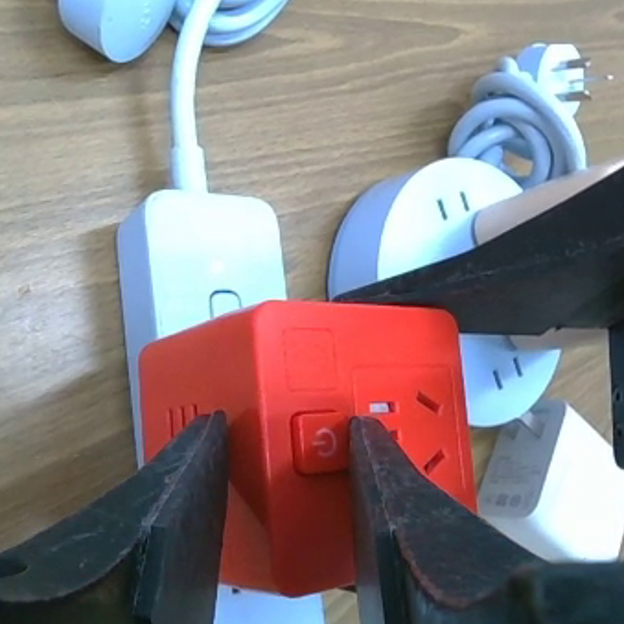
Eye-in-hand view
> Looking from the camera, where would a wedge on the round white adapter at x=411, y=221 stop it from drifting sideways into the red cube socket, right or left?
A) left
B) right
A
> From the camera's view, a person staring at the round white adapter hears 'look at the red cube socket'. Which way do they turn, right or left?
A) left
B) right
A
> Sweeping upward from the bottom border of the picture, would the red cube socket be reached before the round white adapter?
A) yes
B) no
A
